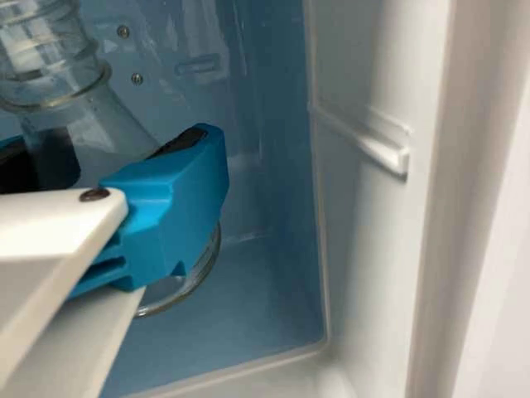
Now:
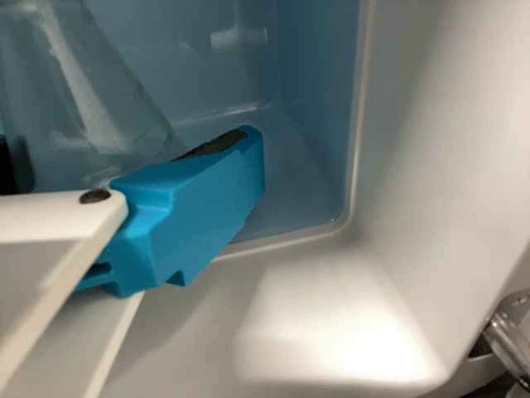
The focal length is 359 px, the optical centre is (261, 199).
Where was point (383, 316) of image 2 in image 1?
out of view
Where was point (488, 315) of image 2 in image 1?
out of view
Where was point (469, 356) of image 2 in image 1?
out of view
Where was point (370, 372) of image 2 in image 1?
out of view
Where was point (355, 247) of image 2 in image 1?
[332, 366]
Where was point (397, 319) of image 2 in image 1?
out of view
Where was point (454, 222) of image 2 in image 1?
[378, 365]
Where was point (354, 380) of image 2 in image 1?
out of view
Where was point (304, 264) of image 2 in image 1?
[294, 380]
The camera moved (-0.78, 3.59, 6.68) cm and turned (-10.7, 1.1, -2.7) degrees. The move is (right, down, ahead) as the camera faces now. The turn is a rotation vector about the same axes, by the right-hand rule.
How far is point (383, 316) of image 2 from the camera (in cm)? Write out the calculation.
Same point in image 1: out of view, so can't triangulate
Depth by eye ≈ 13.6 cm
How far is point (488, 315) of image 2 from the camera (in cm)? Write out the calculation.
Same point in image 1: out of view, so can't triangulate
Depth by eye ≈ 9.4 cm
